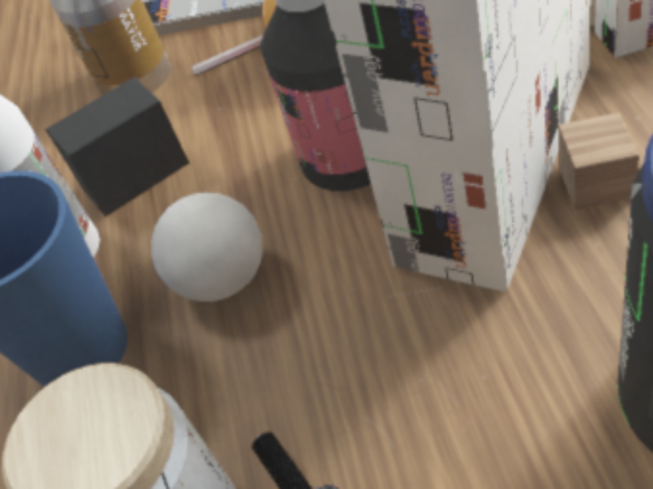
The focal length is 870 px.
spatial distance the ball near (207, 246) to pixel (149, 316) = 7 cm
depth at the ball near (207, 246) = 43 cm
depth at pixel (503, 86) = 35 cm
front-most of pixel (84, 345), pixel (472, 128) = Pixel (472, 128)
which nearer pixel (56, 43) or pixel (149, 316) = Pixel (149, 316)
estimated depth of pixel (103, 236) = 52 cm
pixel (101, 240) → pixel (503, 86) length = 27 cm
